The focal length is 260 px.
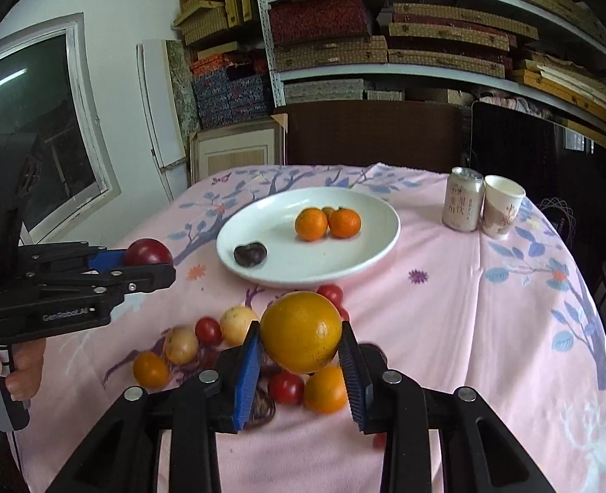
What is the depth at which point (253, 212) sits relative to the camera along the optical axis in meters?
0.43

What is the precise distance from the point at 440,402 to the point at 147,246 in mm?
193

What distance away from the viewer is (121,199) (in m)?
1.12

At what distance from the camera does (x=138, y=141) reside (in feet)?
3.70

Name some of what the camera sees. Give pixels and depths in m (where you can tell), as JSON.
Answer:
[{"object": "dark chestnut-like fruit", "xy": [251, 253], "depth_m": 0.318}, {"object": "apple", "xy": [147, 251], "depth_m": 0.162}, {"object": "paper cup", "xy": [502, 207], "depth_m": 0.290}, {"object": "plate", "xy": [362, 213]}, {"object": "can", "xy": [465, 204], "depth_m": 0.328}, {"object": "pink tablecloth", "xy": [467, 313], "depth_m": 0.230}]

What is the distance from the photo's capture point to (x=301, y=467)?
139mm

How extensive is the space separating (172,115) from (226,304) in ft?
4.86

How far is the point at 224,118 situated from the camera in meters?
1.38

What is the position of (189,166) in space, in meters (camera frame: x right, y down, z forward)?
(-0.730, -0.526, 1.494)

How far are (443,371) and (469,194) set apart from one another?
25.9cm

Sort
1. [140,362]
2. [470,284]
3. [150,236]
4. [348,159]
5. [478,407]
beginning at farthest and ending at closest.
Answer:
[348,159], [150,236], [470,284], [140,362], [478,407]

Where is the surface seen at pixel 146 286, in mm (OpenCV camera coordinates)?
(-103, 25, 146)

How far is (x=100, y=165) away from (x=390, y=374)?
1.52m

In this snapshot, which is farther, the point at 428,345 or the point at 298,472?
the point at 428,345

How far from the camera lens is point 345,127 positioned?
1.08m

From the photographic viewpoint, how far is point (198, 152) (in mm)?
1382

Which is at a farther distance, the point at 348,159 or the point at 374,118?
the point at 348,159

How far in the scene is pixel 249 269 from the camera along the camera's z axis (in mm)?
325
